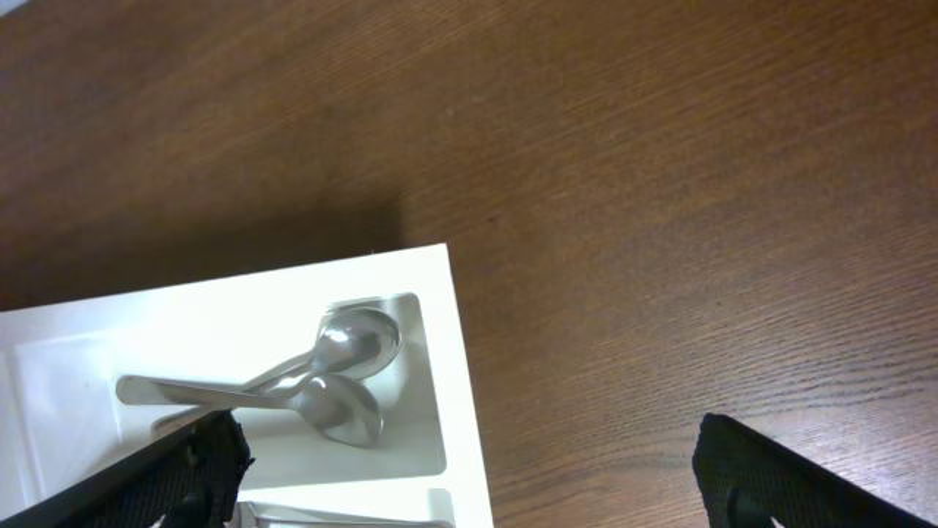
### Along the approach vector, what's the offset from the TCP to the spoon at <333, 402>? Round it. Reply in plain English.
Moving straight along its axis, the tool tip reaches the level of the spoon at <333, 402> after 14 cm.

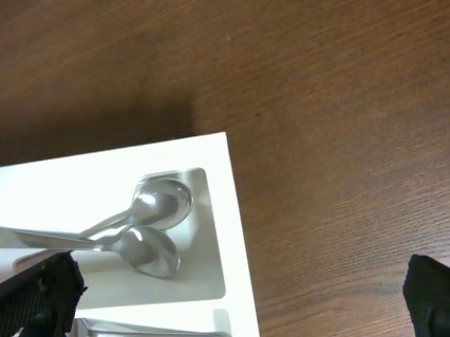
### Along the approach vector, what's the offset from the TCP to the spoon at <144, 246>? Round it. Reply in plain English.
Moving straight along its axis, the tool tip reaches the level of the spoon at <144, 246> after 15 cm.

